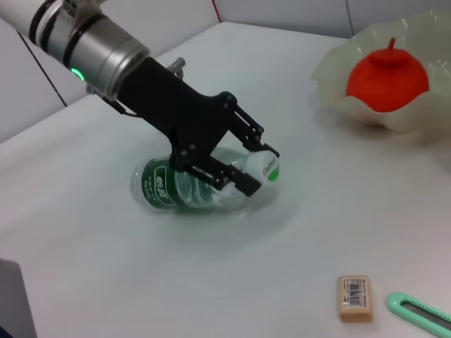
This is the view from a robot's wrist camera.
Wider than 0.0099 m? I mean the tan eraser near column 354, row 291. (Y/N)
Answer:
Y
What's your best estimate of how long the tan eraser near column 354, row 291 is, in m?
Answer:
0.033 m
